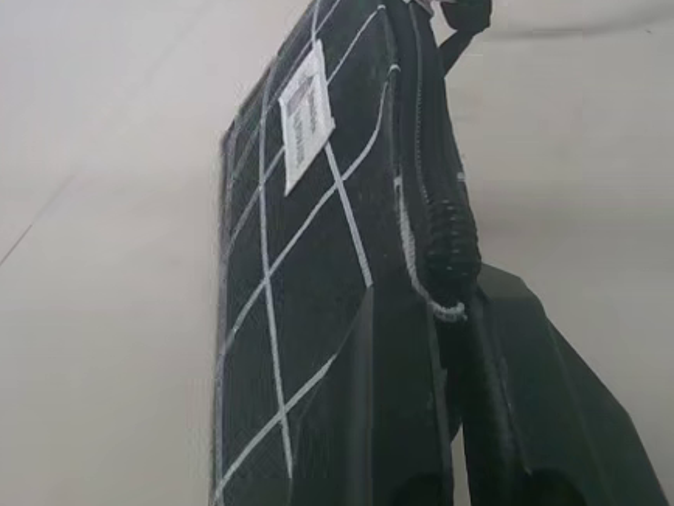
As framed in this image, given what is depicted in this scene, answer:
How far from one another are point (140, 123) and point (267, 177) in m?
0.178

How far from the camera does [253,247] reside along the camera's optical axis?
18.1 cm

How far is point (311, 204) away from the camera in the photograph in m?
0.150

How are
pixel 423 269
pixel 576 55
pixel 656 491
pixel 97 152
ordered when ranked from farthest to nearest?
pixel 97 152
pixel 576 55
pixel 423 269
pixel 656 491

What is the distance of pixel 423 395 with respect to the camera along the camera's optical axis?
0.211 feet

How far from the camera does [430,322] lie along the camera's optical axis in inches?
2.83

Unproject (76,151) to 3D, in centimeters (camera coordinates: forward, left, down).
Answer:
(34.4, 14.1, -5.6)

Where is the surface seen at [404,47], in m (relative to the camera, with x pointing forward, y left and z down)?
(0.125, -0.014, -0.042)

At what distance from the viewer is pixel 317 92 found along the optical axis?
0.546 ft

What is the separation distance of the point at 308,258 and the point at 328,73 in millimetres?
53

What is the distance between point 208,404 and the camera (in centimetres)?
18.4

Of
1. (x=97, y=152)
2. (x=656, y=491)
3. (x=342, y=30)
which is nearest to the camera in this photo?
(x=656, y=491)

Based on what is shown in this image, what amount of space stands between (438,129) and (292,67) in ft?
0.330

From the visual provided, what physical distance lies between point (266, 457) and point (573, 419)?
0.084m

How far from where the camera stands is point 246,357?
0.160 metres

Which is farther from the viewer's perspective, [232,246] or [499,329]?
[232,246]

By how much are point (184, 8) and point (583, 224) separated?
0.348 metres

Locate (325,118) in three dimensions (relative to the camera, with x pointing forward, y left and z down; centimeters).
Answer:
(15.5, 0.3, -3.4)

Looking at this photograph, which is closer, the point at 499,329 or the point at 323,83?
the point at 499,329

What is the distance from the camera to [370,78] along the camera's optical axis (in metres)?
0.134

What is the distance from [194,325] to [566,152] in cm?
13.6

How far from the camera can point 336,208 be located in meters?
0.134

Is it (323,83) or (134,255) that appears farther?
(134,255)
